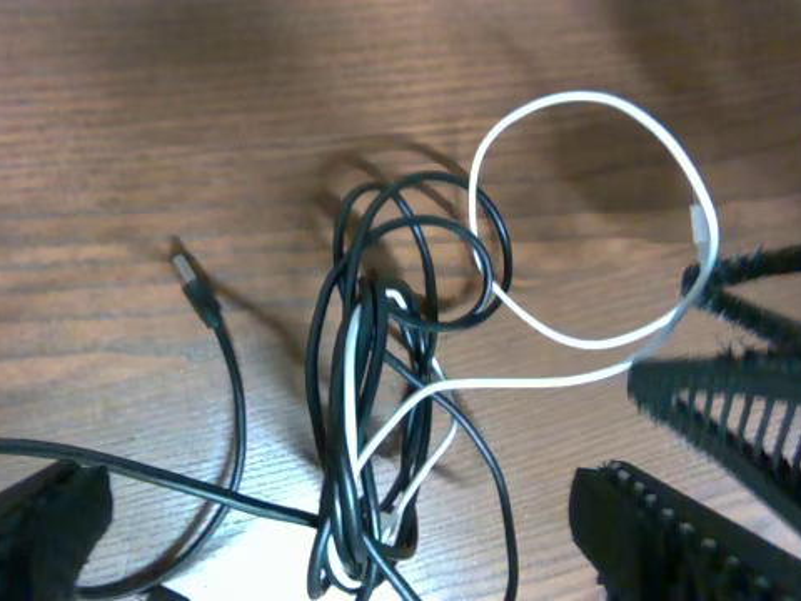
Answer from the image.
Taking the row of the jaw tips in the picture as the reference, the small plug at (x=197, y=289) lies above it.
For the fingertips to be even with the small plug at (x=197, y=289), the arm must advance 15.6 centimetres.
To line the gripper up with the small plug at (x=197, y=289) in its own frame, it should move 6.7 centimetres left and 3.3 centimetres down.
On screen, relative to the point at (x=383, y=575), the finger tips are higher.
